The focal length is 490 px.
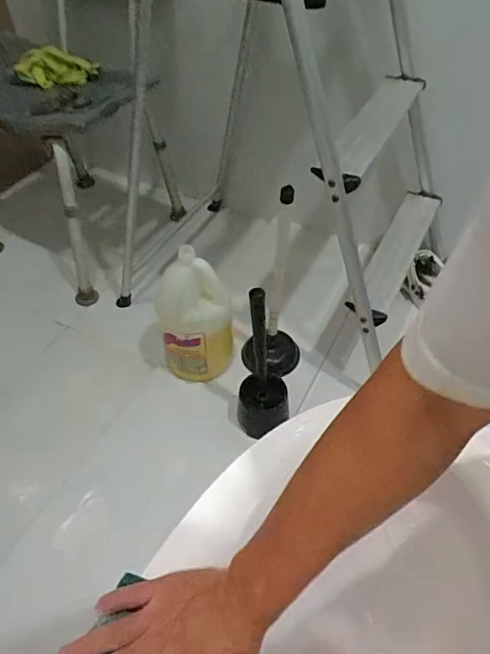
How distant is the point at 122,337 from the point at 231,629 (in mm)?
946

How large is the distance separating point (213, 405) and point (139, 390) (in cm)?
16.8

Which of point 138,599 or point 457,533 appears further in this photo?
point 457,533

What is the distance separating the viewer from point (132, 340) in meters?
1.224

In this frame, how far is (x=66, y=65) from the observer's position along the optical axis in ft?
3.527

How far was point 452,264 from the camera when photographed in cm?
27.3

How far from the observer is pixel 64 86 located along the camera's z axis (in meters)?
1.099

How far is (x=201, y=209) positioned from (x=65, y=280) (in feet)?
1.470

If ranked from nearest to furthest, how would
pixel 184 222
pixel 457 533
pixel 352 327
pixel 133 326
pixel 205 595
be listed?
pixel 205 595
pixel 457 533
pixel 352 327
pixel 133 326
pixel 184 222

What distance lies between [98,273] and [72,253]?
0.083m

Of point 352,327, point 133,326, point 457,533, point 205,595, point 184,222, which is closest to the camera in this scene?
point 205,595

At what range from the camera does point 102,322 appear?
1.227 metres

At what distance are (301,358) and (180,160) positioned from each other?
2.043 ft

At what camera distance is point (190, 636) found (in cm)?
34.3

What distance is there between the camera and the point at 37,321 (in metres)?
1.187

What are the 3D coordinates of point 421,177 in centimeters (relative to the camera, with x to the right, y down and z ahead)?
(39.5, -33.4, 109.5)

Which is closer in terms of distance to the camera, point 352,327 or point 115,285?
point 352,327

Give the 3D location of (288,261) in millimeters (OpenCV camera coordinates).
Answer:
(111, -168, 1258)

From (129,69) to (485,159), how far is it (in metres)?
0.820

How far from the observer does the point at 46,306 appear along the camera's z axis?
3.995 feet

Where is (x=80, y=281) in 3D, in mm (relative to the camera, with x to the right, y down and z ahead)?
(-422, -116, 1259)

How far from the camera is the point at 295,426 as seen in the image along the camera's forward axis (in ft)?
1.605

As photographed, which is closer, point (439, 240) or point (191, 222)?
point (439, 240)
